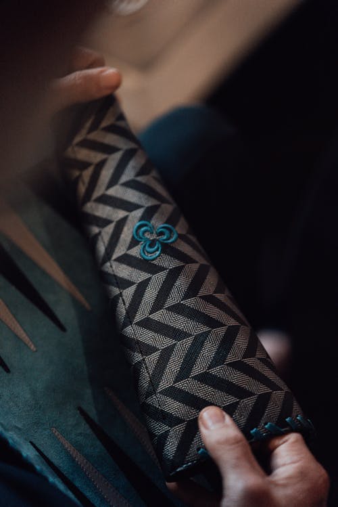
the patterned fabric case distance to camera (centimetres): 45.0
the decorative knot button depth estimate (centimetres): 46.6
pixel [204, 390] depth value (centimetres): 43.3
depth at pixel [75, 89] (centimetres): 48.7
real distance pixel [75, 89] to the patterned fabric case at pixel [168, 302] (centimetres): 15.8
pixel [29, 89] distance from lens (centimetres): 49.9
